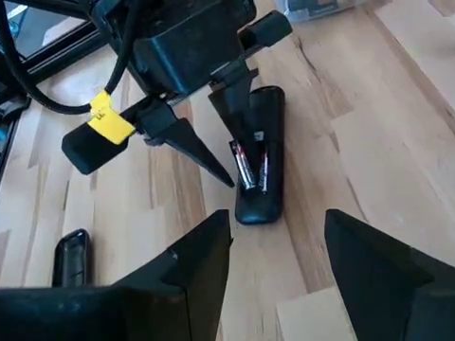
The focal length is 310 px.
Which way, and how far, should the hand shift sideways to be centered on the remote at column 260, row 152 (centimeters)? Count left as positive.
0.3
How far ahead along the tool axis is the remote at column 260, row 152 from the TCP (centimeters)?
15.7
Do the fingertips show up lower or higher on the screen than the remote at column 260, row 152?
lower
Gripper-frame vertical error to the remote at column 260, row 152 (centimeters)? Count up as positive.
-2.4
